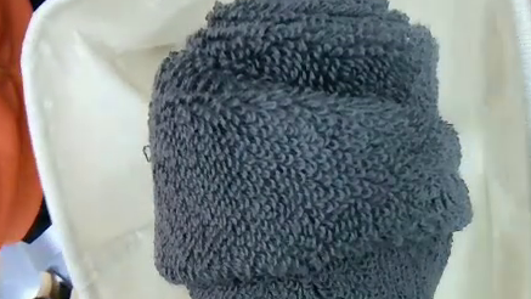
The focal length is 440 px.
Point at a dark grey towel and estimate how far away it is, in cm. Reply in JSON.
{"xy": [309, 180], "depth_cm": 7.5}
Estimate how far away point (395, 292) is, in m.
0.086
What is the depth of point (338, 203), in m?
0.076
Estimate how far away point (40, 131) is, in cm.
19.0
